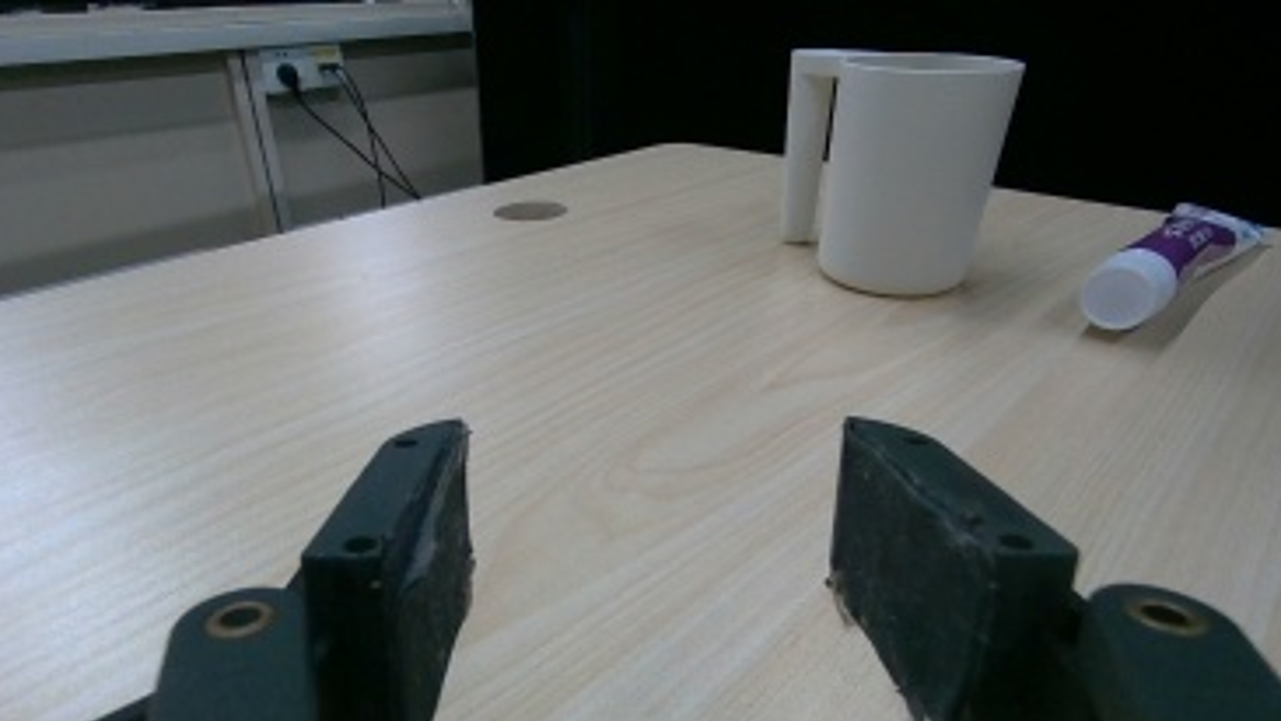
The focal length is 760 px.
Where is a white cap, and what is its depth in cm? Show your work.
Pixel: (1128, 288)
Edges: (1128, 250), (1128, 327)
Span in pixels = 327 - 250 = 77 px
Actual span ≈ 3.0 cm
Distance = focal length × actual span / span in pixels = 760 × 3.0 / 77 = 29.6 cm
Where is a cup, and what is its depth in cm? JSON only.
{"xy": [918, 103], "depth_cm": 30.3}
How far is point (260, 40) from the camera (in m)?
1.415
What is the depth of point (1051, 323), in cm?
32.5
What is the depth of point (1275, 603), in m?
0.181
